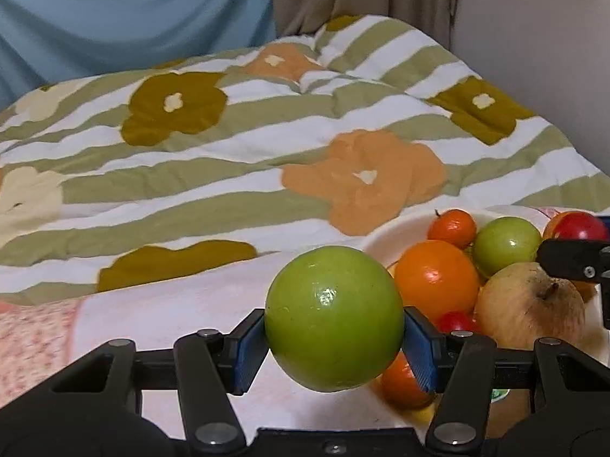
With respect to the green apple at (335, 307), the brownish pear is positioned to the right in the frame.
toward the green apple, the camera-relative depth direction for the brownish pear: closer
